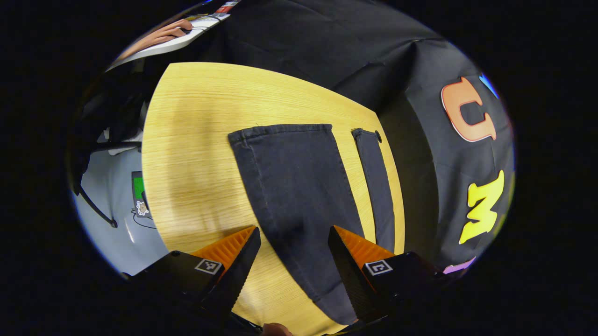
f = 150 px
point <281, 204>-point <332, 213> closer to camera	point <281, 204>
point <280, 125>-point <282, 234> closer to camera	point <282, 234>
point <297, 263>-point <403, 237> closer to camera	point <297, 263>
point <245, 253> depth estimate (centimetres)	10
point <297, 263> / point <281, 204> distance (centimetres)	10
d(point <282, 234>, point <403, 237>) (centimetres)	69
distance between point <245, 253> and point <332, 213> (centimetres)	16
